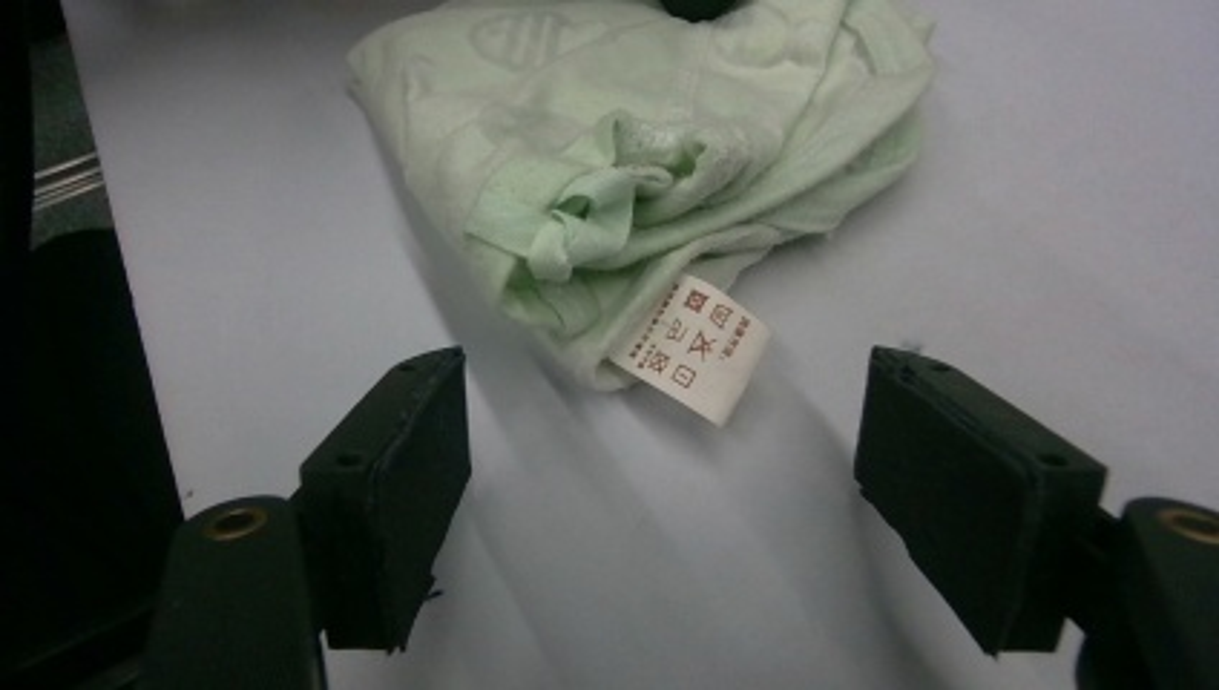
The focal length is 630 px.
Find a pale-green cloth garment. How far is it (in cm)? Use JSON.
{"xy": [628, 145], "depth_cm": 12.1}
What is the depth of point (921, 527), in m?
0.08
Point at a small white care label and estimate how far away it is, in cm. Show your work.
Position in the image: (691, 352)
Edge pixels: (650, 316), (749, 375)
Size in the image = sqrt((749 - 650)^2 + (375 - 316)^2) = 115 px
True size ≈ 2.3 cm
Depth = focal length * true size / size in the image = 630 * 2.3 / 115 = 12.6 cm
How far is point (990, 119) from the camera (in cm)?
15.4
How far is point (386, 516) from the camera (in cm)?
6.8
